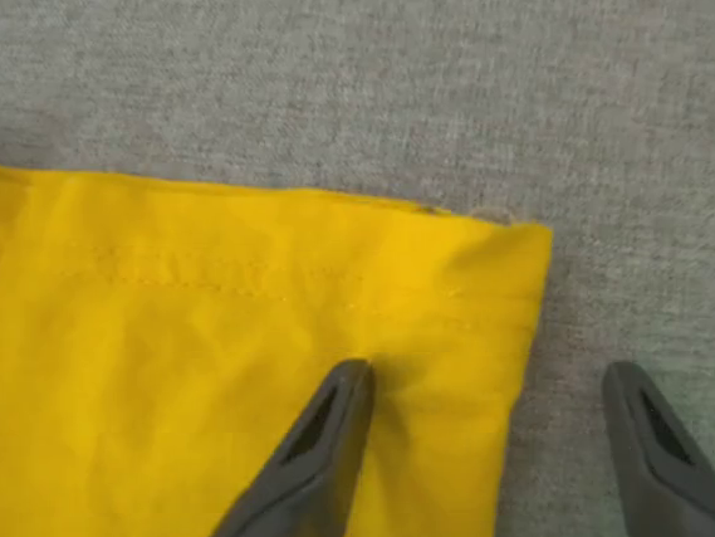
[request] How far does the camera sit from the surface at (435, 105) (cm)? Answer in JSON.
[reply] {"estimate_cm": 12.2}
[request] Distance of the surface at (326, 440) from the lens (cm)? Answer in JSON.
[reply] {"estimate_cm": 8.3}
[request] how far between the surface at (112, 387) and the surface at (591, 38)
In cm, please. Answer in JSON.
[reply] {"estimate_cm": 11.1}
